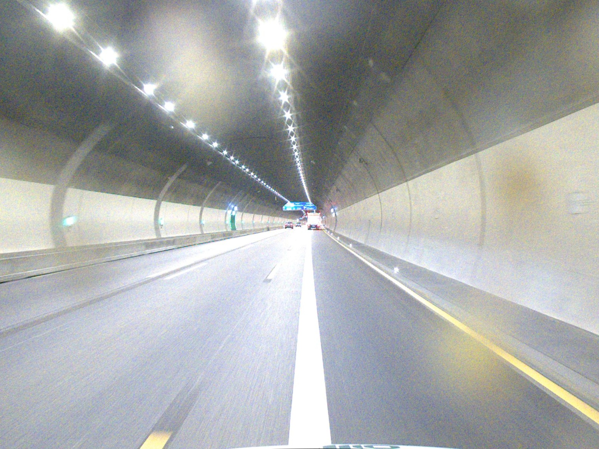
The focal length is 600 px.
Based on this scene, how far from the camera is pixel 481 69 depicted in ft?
37.5

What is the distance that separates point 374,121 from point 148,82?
443 inches

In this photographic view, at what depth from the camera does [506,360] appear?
6826 mm

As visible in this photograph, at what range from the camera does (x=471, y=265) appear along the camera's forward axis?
14.5m

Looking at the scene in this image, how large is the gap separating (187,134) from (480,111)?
31497mm

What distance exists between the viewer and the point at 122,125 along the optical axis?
32200mm

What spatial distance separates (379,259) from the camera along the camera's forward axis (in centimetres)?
2391

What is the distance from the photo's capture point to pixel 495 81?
11.2 m

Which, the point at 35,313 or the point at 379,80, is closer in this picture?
the point at 35,313

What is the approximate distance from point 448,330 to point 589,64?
3.99 metres

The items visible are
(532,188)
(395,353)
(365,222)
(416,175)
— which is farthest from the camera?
(365,222)

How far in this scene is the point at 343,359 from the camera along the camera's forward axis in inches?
271

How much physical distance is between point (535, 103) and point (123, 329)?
24.3 ft

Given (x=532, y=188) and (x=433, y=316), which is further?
(x=532, y=188)

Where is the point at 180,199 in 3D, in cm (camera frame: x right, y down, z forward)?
(-1133, -229, 5783)

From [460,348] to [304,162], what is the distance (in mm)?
55386

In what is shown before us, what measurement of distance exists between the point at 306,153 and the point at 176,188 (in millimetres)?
11857

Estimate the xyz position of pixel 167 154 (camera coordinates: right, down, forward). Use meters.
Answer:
(-9.36, -4.74, 43.16)

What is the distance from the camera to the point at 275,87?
97.2 ft

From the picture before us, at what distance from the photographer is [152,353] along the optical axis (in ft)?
23.6

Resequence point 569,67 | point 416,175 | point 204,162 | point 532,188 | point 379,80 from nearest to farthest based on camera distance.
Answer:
point 569,67
point 532,188
point 379,80
point 416,175
point 204,162

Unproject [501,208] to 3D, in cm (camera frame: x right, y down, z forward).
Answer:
(435, -32, 1284)

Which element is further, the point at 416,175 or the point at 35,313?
the point at 416,175
